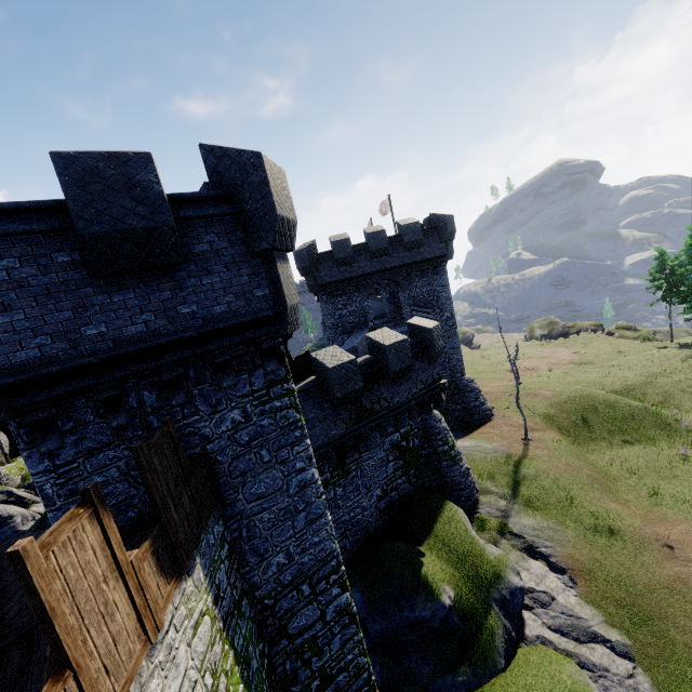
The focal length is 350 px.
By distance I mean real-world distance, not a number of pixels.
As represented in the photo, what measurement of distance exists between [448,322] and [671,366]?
925 inches

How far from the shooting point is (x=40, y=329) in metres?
5.36

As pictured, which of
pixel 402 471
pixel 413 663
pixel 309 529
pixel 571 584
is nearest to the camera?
pixel 309 529

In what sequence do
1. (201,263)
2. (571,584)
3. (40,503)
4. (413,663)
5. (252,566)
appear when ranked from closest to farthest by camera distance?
1. (201,263)
2. (252,566)
3. (413,663)
4. (571,584)
5. (40,503)

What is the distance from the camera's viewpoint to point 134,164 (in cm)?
556

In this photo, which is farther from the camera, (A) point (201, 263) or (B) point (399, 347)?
(B) point (399, 347)

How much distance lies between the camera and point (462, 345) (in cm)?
7244

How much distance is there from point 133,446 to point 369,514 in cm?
1364

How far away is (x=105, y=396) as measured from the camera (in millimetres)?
5938

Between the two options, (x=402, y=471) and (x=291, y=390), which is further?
(x=402, y=471)

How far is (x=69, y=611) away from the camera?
3371mm

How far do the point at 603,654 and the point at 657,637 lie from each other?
186 centimetres

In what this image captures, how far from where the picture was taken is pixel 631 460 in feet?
68.2

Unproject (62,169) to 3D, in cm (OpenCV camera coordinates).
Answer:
(-415, -259, 506)

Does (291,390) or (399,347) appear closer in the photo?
(291,390)

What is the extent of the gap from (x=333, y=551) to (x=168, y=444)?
5.52 meters

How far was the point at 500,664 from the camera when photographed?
11523 millimetres

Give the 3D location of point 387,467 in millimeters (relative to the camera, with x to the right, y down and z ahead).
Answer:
(2027, 5922, 16844)

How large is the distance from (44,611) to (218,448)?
167 inches

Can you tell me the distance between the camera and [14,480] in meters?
22.2

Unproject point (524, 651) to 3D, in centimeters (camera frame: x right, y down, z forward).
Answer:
(623, 1063, 1204)

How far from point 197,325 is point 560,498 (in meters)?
19.2

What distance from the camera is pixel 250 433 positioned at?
7.71 meters
